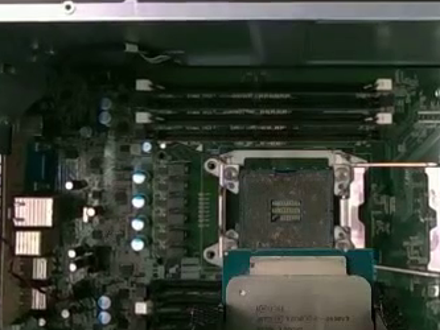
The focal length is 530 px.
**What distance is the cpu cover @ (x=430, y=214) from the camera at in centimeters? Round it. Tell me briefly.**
The cpu cover @ (x=430, y=214) is at a depth of 32 centimeters.

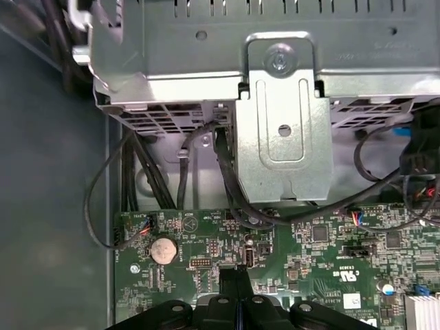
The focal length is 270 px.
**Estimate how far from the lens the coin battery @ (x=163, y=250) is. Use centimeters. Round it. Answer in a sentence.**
The photo places the coin battery @ (x=163, y=250) at a depth of 21 centimeters.

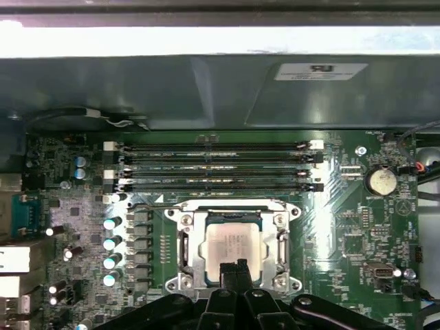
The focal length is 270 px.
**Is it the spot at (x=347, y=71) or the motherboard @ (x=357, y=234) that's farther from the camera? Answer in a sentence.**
Comparing the motherboard @ (x=357, y=234) and the spot at (x=347, y=71), the more distant object is the motherboard @ (x=357, y=234).

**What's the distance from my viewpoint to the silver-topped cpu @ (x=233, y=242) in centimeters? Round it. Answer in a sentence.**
The photo places the silver-topped cpu @ (x=233, y=242) at a depth of 20 centimeters.

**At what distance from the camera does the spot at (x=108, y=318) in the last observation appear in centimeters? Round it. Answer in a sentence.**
The distance from the camera to the spot at (x=108, y=318) in the last observation is 21 centimeters.

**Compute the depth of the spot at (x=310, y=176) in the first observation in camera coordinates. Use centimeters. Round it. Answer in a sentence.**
Relative to the camera, the spot at (x=310, y=176) in the first observation sits at a depth of 33 centimeters.

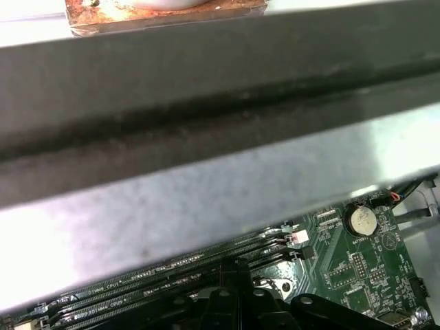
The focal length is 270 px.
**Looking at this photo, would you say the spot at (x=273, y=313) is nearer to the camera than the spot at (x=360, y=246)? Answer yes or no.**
yes

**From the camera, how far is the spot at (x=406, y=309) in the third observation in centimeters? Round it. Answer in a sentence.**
The spot at (x=406, y=309) in the third observation has a depth from the camera of 21 centimeters.

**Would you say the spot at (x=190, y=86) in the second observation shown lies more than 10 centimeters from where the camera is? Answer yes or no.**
yes

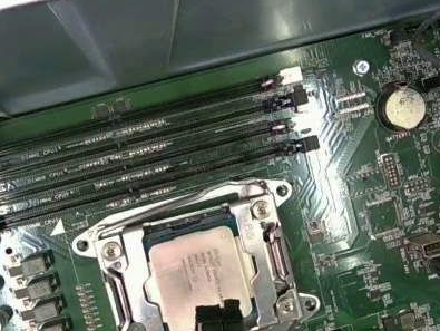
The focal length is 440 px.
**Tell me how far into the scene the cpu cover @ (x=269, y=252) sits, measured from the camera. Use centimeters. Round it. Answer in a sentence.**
The estimated depth of the cpu cover @ (x=269, y=252) from the camera is 20 centimeters.

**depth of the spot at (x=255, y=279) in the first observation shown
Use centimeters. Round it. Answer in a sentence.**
Relative to the camera, the spot at (x=255, y=279) in the first observation shown sits at a depth of 16 centimeters.

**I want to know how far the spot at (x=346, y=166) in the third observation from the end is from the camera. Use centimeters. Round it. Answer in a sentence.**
From where the picture was taken, the spot at (x=346, y=166) in the third observation from the end is about 21 centimeters away.

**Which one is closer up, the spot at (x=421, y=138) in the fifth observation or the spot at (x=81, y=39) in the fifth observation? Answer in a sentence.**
Between the spot at (x=421, y=138) in the fifth observation and the spot at (x=81, y=39) in the fifth observation, the lens is nearest to the spot at (x=81, y=39) in the fifth observation.

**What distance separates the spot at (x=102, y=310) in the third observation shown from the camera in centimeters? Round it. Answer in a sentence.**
Looking through the camera, the spot at (x=102, y=310) in the third observation shown is about 21 centimeters away.

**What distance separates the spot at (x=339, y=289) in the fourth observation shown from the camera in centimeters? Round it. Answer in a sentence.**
From the lens, the spot at (x=339, y=289) in the fourth observation shown is about 18 centimeters away.

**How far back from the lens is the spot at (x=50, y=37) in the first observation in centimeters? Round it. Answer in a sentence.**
The z-distance from the camera to the spot at (x=50, y=37) in the first observation is 27 centimeters.

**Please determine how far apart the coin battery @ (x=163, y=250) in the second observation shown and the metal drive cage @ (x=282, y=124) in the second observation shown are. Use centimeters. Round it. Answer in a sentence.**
Going straight from the coin battery @ (x=163, y=250) in the second observation shown to the metal drive cage @ (x=282, y=124) in the second observation shown covers 13 centimeters.

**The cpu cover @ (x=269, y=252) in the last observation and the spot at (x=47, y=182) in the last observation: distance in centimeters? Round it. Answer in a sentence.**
The estimated distance from the spot at (x=47, y=182) in the last observation to the cpu cover @ (x=269, y=252) in the last observation is 10 centimeters.

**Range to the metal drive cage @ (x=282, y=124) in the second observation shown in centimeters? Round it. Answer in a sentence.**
Looking through the camera, the metal drive cage @ (x=282, y=124) in the second observation shown is about 14 centimeters away.

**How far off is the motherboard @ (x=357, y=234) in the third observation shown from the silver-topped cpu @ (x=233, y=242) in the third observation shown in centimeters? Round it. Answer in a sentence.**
Measured point to point, the silver-topped cpu @ (x=233, y=242) in the third observation shown and the motherboard @ (x=357, y=234) in the third observation shown are 10 centimeters apart.

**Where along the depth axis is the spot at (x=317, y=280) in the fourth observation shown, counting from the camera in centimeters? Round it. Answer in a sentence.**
From where the picture was taken, the spot at (x=317, y=280) in the fourth observation shown is about 17 centimeters away.

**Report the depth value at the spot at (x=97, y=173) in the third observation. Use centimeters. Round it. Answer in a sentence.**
From where the picture was taken, the spot at (x=97, y=173) in the third observation is about 21 centimeters away.

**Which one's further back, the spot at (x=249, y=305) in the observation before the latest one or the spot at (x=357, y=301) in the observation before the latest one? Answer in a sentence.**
Checking the spot at (x=249, y=305) in the observation before the latest one against the spot at (x=357, y=301) in the observation before the latest one, the farther from the camera turns out to be the spot at (x=357, y=301) in the observation before the latest one.

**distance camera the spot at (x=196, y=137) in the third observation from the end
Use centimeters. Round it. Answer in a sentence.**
Relative to the camera, the spot at (x=196, y=137) in the third observation from the end sits at a depth of 21 centimeters.

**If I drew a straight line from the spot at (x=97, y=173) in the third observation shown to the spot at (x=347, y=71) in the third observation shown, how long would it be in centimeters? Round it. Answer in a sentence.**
The 3D distance between the spot at (x=97, y=173) in the third observation shown and the spot at (x=347, y=71) in the third observation shown comes to 18 centimeters.

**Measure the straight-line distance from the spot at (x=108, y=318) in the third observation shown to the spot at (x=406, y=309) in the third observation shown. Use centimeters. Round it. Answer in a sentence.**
The real-world distance between the spot at (x=108, y=318) in the third observation shown and the spot at (x=406, y=309) in the third observation shown is approximately 23 centimeters.

